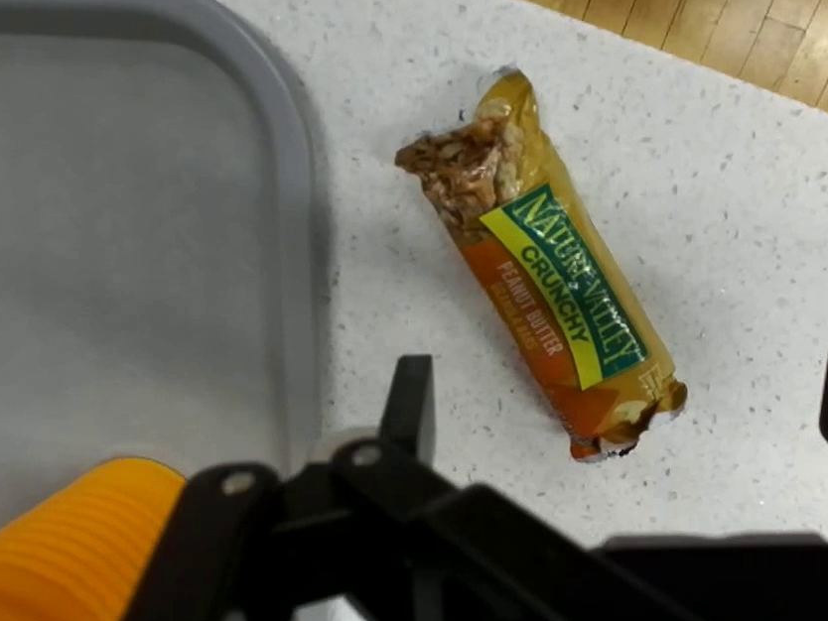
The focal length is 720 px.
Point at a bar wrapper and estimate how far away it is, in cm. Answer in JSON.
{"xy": [488, 169], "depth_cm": 21.7}
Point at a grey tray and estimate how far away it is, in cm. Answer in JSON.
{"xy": [82, 265], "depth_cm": 26.8}
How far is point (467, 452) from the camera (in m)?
0.277
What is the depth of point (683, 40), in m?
1.030
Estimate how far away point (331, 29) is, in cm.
23.3
